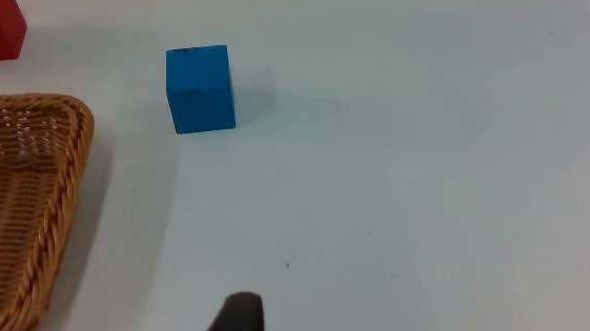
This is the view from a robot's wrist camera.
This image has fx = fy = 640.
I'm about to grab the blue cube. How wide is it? 2.0 inches.
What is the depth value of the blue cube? 19.4 inches.
